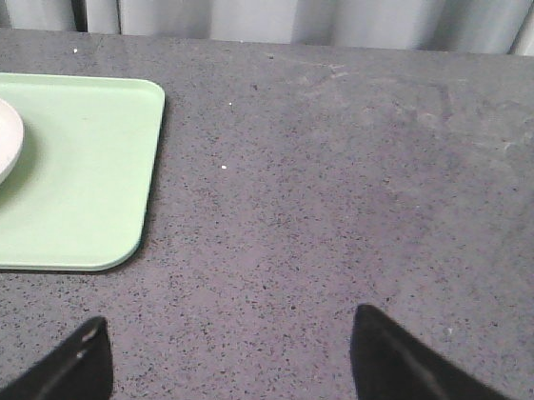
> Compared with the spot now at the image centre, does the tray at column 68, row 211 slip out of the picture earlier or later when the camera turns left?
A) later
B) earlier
A
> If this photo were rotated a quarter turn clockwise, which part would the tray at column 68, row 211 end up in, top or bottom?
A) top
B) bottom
A
